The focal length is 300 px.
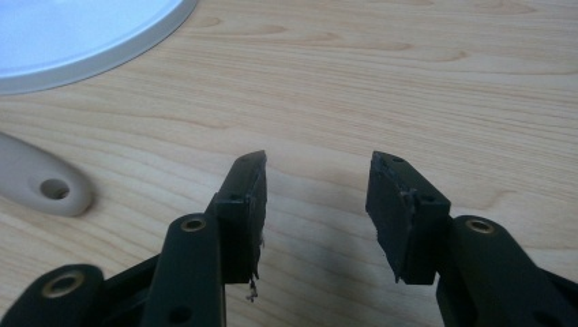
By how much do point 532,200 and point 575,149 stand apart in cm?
4.1

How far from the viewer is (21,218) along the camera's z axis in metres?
0.133

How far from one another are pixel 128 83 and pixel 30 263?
110 mm

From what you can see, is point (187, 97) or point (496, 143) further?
point (187, 97)

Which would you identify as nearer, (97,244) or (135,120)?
(97,244)

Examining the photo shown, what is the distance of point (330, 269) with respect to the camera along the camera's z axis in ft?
0.377

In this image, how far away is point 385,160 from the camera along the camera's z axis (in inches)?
3.52

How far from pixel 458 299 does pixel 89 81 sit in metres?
0.219

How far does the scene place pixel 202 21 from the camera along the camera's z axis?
21.8 cm

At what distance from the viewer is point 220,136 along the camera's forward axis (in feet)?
0.508

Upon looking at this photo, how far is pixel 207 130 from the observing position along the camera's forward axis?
0.158 meters

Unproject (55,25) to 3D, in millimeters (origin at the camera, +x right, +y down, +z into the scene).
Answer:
(-164, -97, 207)

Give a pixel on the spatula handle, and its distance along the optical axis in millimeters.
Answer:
(41, 187), 124 millimeters

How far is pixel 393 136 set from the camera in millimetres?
150

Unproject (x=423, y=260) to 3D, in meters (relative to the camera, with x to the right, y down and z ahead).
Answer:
(0.034, 0.025, 0.074)

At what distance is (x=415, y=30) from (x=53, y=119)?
231 millimetres

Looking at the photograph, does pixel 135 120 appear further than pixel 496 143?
Yes

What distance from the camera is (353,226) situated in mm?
124
